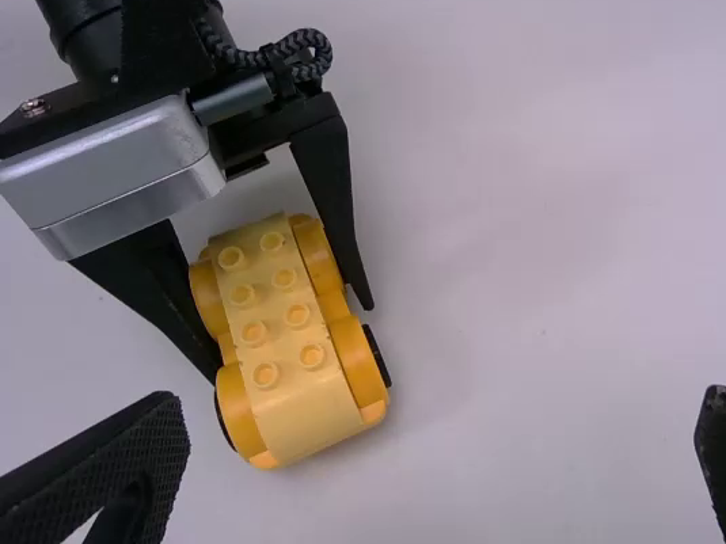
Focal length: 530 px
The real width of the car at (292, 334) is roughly 1.9 in.
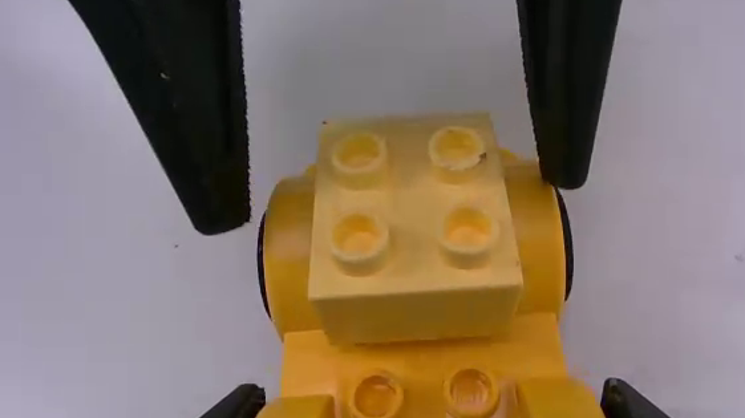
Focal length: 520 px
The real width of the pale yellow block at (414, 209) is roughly 1.3 in.
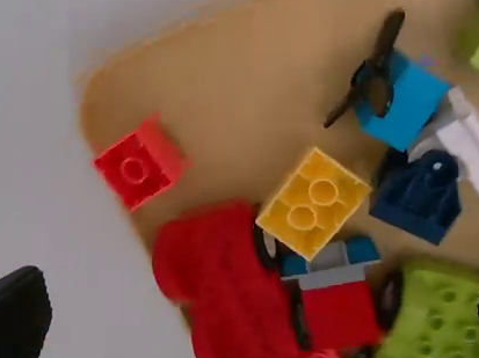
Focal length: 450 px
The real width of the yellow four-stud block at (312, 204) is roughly 1.3 in.
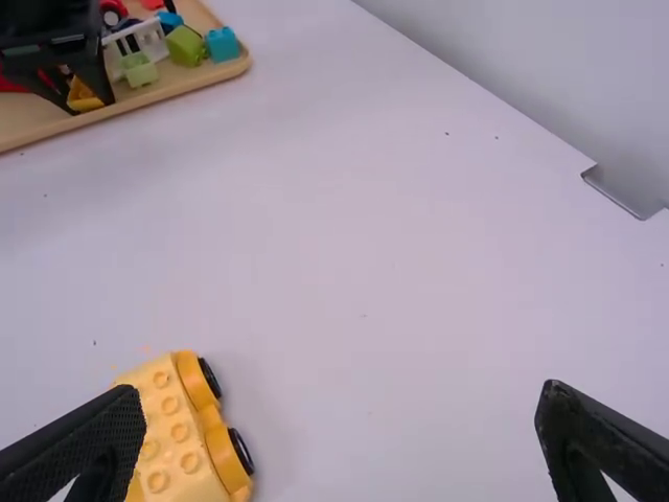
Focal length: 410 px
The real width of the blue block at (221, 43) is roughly 1.4 in.
